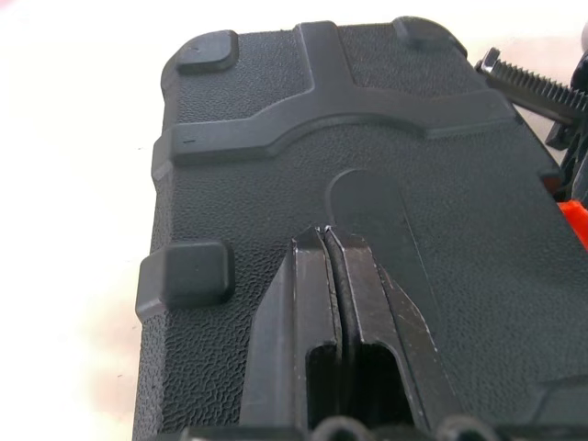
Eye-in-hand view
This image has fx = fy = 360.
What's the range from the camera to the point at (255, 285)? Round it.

Approximately 0.09 m

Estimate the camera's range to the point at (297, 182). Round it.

Approximately 0.11 m

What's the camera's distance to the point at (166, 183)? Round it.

Approximately 0.11 m

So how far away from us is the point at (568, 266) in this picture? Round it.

Approximately 0.10 m

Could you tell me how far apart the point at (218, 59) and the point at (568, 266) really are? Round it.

Approximately 0.13 m

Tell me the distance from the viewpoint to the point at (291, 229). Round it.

Approximately 0.10 m

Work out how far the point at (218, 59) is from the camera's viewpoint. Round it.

Approximately 0.13 m

